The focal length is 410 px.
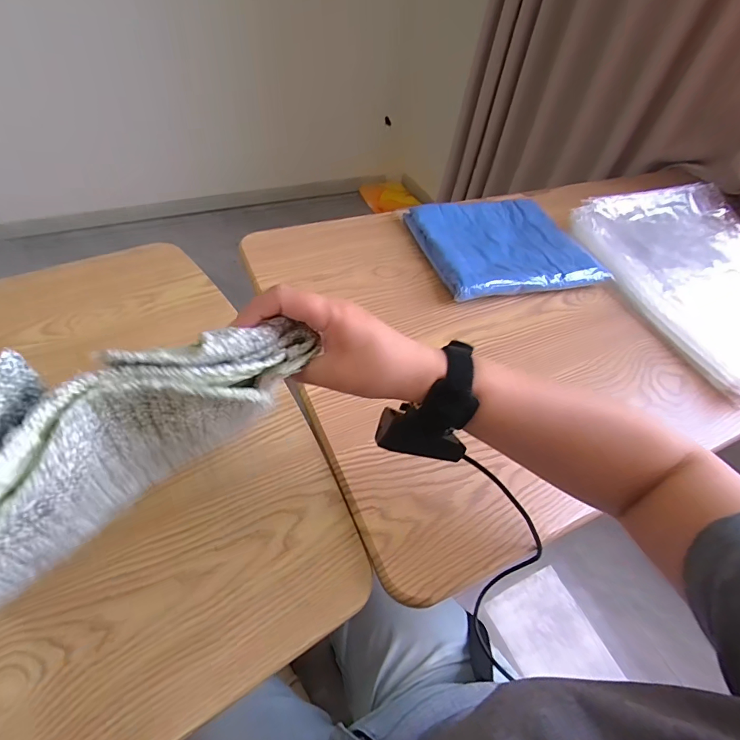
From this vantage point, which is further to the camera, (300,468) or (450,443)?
(300,468)

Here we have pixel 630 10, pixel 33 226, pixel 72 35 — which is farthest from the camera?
pixel 33 226

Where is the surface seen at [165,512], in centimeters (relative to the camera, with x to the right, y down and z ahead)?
(-19.6, 13.6, 39.7)

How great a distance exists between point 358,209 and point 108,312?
1771 millimetres

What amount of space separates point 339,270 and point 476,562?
43.1cm

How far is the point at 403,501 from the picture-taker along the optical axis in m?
0.424

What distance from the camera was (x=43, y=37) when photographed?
1651mm

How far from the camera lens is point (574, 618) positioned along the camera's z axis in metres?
1.070

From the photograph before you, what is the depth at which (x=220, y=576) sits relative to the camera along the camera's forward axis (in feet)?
1.212

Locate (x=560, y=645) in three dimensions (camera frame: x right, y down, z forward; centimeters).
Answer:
(46.8, 67.6, 101.8)

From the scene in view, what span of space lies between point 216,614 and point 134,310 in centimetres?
39.9

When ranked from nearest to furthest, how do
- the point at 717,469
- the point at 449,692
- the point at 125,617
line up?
the point at 717,469
the point at 125,617
the point at 449,692

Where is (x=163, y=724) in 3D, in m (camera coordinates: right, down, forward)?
(-0.154, 0.265, 0.309)

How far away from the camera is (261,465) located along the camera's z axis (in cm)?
44.5

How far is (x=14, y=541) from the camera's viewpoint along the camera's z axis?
24.0cm

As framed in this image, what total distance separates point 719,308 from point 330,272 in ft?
2.652

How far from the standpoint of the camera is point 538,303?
653 mm

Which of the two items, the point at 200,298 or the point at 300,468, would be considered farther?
the point at 200,298

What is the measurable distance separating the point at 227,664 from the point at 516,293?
578mm

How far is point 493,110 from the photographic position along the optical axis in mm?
1404

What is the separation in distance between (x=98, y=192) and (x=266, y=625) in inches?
94.31

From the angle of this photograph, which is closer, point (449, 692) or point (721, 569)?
point (721, 569)

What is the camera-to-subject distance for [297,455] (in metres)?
0.456
